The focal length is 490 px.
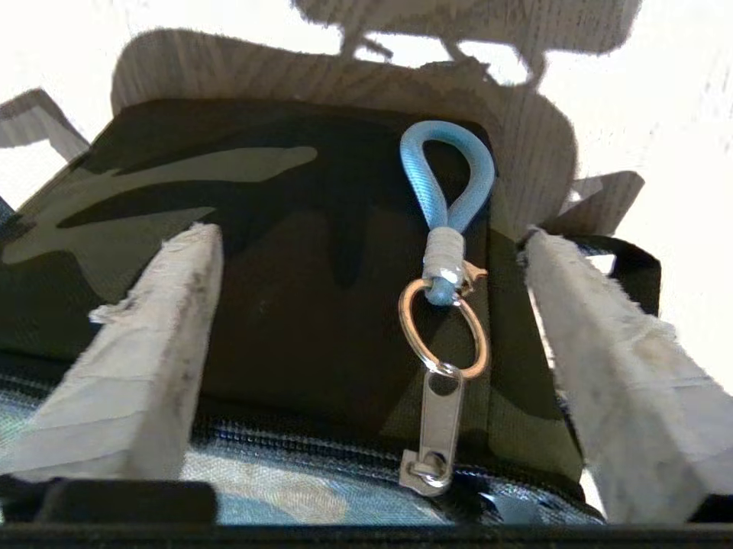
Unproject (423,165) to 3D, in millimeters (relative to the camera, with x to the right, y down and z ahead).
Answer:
(20, -39, 179)

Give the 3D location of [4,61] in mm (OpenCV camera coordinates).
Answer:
(-192, -113, 247)

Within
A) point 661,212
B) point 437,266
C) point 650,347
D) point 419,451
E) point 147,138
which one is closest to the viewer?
point 650,347

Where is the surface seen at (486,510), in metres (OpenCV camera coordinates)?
(0.030, 0.059, 0.124)

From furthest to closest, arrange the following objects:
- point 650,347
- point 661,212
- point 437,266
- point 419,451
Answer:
point 661,212
point 437,266
point 419,451
point 650,347

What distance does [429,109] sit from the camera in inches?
9.30

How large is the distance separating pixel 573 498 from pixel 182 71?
24.2 centimetres

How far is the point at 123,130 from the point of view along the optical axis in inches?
8.76

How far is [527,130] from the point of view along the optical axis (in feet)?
0.78

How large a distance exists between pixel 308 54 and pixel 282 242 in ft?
0.37

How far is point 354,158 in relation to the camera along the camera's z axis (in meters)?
0.20

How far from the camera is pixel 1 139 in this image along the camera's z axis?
0.28 m

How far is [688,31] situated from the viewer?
20.3cm

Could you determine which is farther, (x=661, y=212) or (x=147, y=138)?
(x=661, y=212)

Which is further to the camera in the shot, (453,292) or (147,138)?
(147,138)

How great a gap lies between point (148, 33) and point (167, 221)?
124mm

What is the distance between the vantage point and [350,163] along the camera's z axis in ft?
0.64

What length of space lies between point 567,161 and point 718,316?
0.452ft

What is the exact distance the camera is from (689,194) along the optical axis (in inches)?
9.71

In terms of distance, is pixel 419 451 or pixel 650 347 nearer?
pixel 650 347

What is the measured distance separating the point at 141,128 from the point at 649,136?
23.4 cm

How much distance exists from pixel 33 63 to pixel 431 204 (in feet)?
0.75

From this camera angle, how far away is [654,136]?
231 mm
